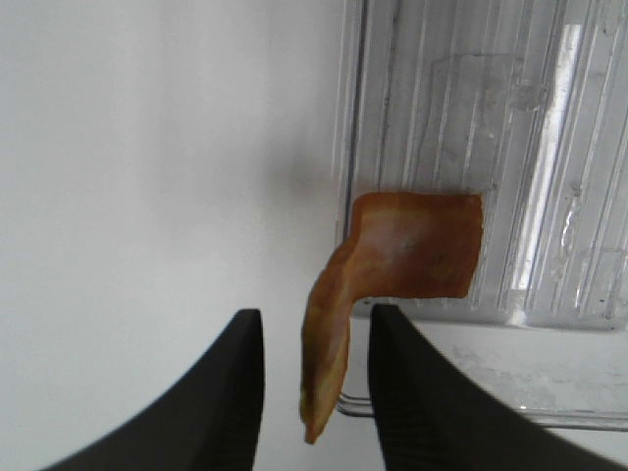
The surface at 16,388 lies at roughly 21.1 cm from the camera.
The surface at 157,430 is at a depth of 6.9 cm.
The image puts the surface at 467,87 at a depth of 17.5 cm.
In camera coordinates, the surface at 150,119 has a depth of 17.8 cm.
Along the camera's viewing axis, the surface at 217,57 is 17.2 cm out.
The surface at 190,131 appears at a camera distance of 17.9 cm.
